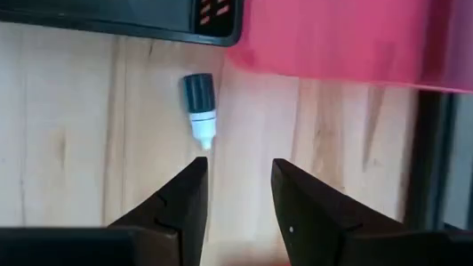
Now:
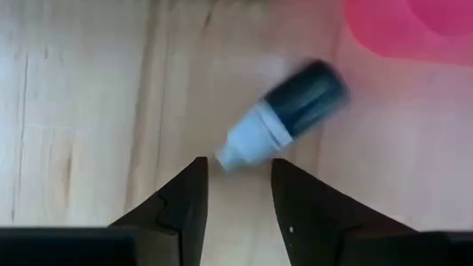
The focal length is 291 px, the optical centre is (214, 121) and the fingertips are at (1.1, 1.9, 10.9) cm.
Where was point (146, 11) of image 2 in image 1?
[110, 47]
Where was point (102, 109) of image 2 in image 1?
[83, 109]
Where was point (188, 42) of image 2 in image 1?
[139, 63]
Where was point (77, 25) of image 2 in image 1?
[61, 55]
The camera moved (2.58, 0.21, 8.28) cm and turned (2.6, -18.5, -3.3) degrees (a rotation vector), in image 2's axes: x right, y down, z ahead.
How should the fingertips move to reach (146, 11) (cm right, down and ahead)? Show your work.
Match in image 1: (110, 47)
Lens distortion: small
With the camera's turn undone = (110, 47) rotated by (-2.6, 18.5, 3.3) degrees = (212, 62)
Parallax in x = 212 − 146 = 66 px
Pixels from centre = 212 − 214 = -2 px
Depth = (focal length × move right − pixels from centre × move ahead) ÷ parallax = (291 × 2.58 − (-2) × 8.28) ÷ 66 = (750.78 − (-16.56)) ÷ 66 = 767.34 ÷ 66 = 11.6 cm
Right of the camera = (x − centre x) × depth ÷ focal length = (146 − 214) × 11.6 ÷ 291 = -2.7 cm
Down from the camera = (y − centre y) × depth ÷ focal length = (11 − 121) × 11.6 ÷ 291 = -4.4 cm
Offset = (right, down, depth) − fingertips = (-2.7, -4.4, 11.6) − (1.1, 1.9, 10.9) = (-3.8, -6.3, 0.7) cm
Between the fingers? no
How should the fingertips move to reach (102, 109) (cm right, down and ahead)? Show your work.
Match in image 1: (83, 109)
Lens distortion: small
With the camera's turn undone = (83, 109) rotated by (-2.6, 18.5, 3.3) degrees = (185, 118)
Parallax in x = 185 − 102 = 83 px
Pixels from centre = 185 − 214 = -29 px
Depth = (focal length × move right − pixels from centre × move ahead) ÷ parallax = (291 × 2.58 − (-29) × 8.28) ÷ 83 = (750.78 − (-240.12)) ÷ 83 = 990.9 ÷ 83 = 11.9 cm
Right of the camera = (x − centre x) × depth ÷ focal length = (102 − 214) × 11.9 ÷ 291 = -4.6 cm
Down from the camera = (y − centre y) × depth ÷ focal length = (109 − 121) × 11.9 ÷ 291 = -0.5 cm
Offset = (right, down, depth) − fingertips = (-4.6, -0.5, 11.9) − (1.1, 1.9, 10.9) = (-5.7, -2.4, 1.0) cm
Between the fingers? no
